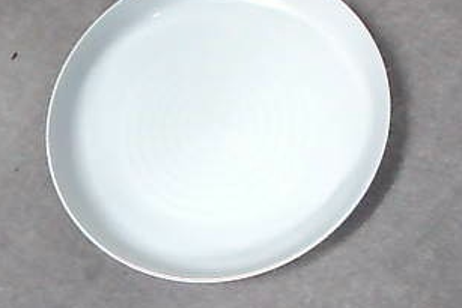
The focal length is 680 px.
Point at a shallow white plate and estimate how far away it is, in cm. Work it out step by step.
Position in the image: (218, 113)
Opposite edges: (47, 123), (387, 123)
Apparent span = 387 - 47 = 340 px
Actual span: about 18.4 cm
Depth = focal length * actual span / apparent span = 680 * 18.4 / 340 = 36.8 cm
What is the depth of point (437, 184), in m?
0.340
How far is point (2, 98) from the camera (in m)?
0.419
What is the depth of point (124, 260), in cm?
35.0
